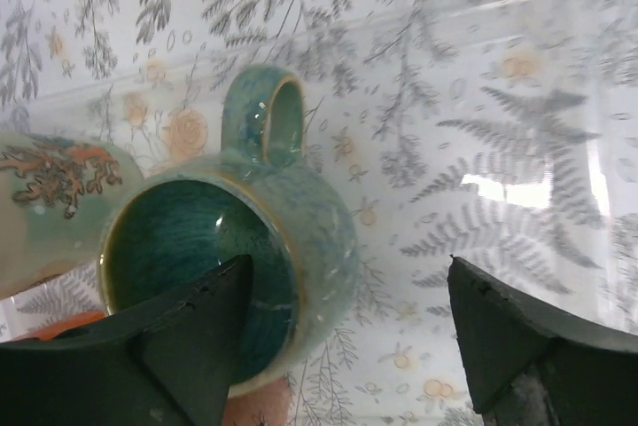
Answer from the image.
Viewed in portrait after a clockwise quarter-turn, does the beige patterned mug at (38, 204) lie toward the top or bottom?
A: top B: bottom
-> A: top
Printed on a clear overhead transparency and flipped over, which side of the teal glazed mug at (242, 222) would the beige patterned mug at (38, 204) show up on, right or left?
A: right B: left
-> A: right
